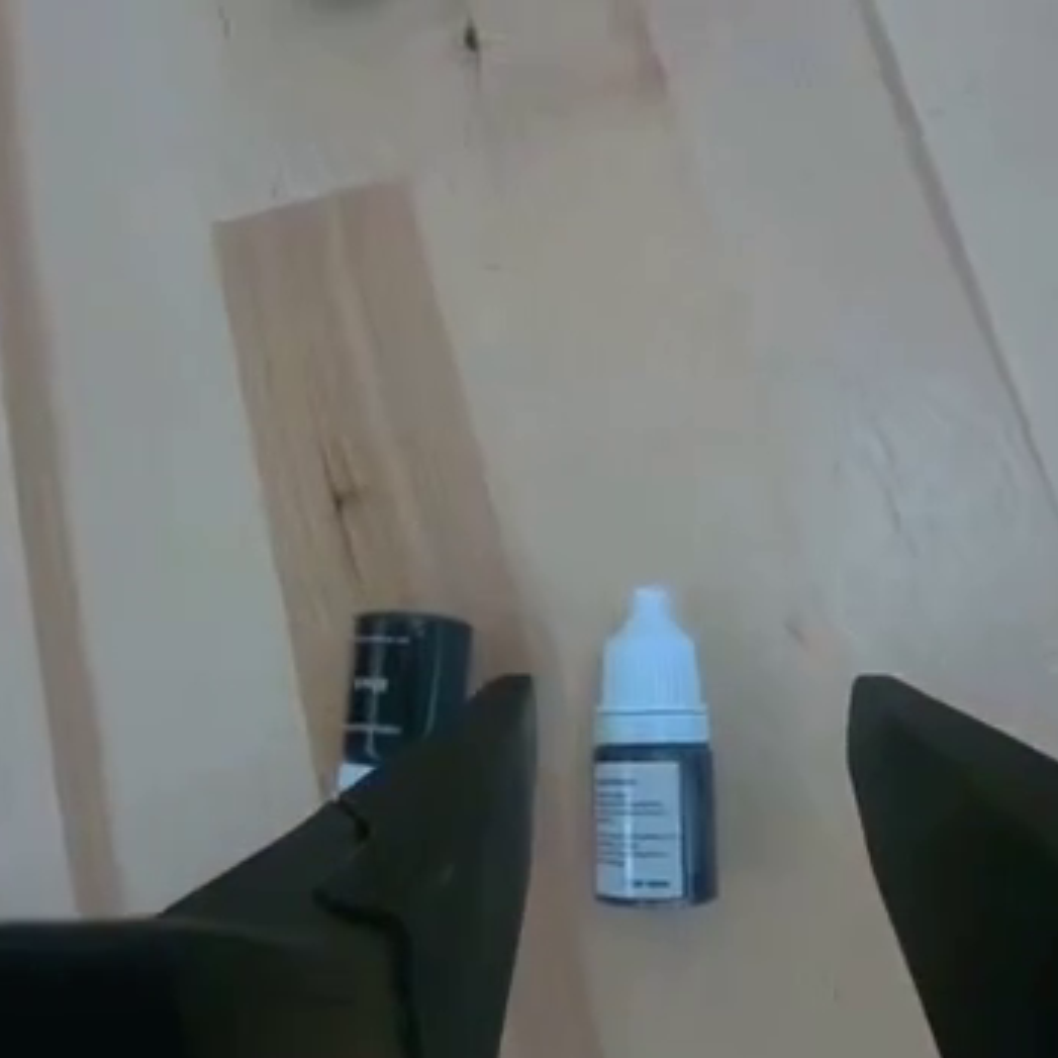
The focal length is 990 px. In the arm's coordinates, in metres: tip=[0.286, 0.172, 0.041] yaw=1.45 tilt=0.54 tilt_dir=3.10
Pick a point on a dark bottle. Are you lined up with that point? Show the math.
Dark bottle: pixel (404, 701)
Where the gripper would land: (683, 714)
Gap right in the image: about -0.043 m
Gap up in the image: about 0.002 m
Image right, in the arm's axes = (cos(yaw), sin(yaw)) = (cos(1.45), sin(1.45)) = (0.121, 0.993)
Image up, in the arm's axes = (-sin(yaw), cos(yaw)) = (-0.993, 0.121)
Move = gap right * image right + gap up * image up = -0.043 * (0.121, 0.993) + 0.002 * (-0.993, 0.121) = (-0.007, -0.042) m
Goal = tip + move = (0.286, 0.172) + (-0.007, -0.042) = (0.279, 0.130) m
Length of the move = sqrt((-0.007)^2 + (-0.042)^2) = 0.043 m
Lined up (within 0.02 m)? 0.043 >= 0.02, so no
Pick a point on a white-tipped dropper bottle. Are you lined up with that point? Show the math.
White-tipped dropper bottle: pixel (650, 792)
Where the gripper would land: (683, 714)
Gap right in the image: about -0.006 m
Gap up in the image: about -0.011 m
Image right, in the arm's axes = (cos(yaw), sin(yaw)) = (cos(1.45), sin(1.45)) = (0.121, 0.993)
Image up, in the arm's axes = (-sin(yaw), cos(yaw)) = (-0.993, 0.121)
Move = gap right * image right + gap up * image up = -0.006 * (0.121, 0.993) + (-0.011) * (-0.993, 0.121) = (0.010, -0.007) m
Goal = tip + move = (0.286, 0.172) + (0.010, -0.007) = (0.296, 0.165) m
Length of the move = sqrt(0.010^2 + (-0.007)^2) = 0.012 m
Lined up (within 0.02 m)? 0.012 < 0.02, so yes
